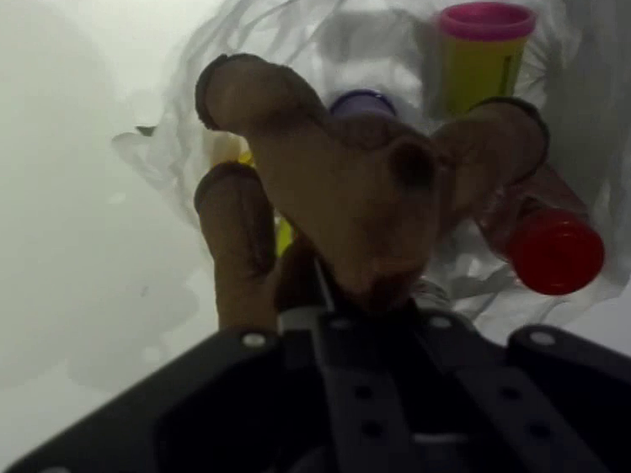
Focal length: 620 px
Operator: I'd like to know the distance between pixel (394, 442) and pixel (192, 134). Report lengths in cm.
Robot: Roughly 29.1 centimetres
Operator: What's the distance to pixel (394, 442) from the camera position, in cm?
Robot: Roughly 8.9 centimetres
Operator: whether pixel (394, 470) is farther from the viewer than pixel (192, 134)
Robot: No
